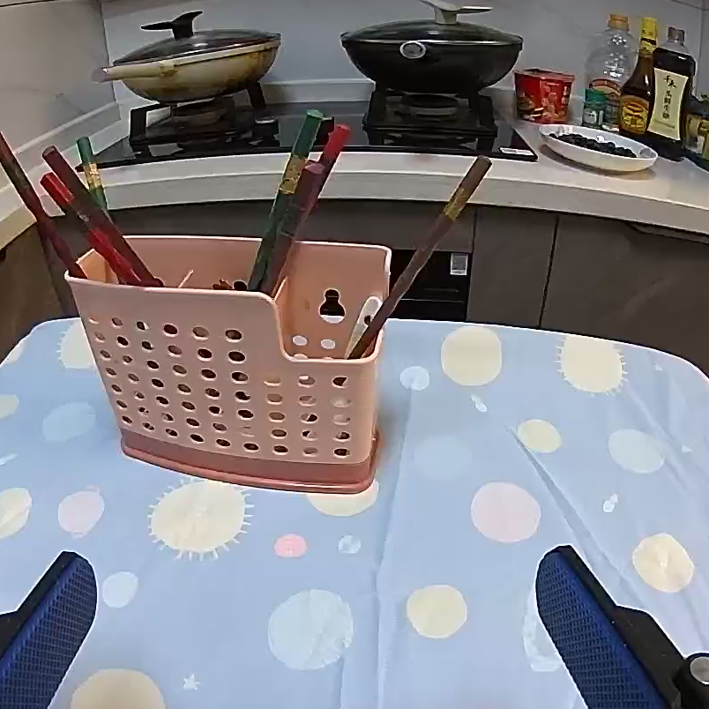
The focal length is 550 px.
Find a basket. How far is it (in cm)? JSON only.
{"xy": [223, 384], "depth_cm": 30.8}
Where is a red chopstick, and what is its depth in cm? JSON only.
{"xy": [12, 168], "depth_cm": 25.1}
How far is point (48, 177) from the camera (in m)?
0.24
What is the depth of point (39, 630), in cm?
7.6
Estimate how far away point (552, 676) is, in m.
0.24
